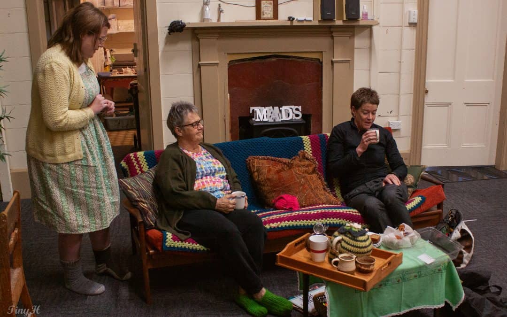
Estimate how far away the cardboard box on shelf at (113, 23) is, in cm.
830.5
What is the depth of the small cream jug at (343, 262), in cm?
202.1
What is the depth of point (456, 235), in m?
2.980
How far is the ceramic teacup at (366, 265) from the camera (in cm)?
200.6
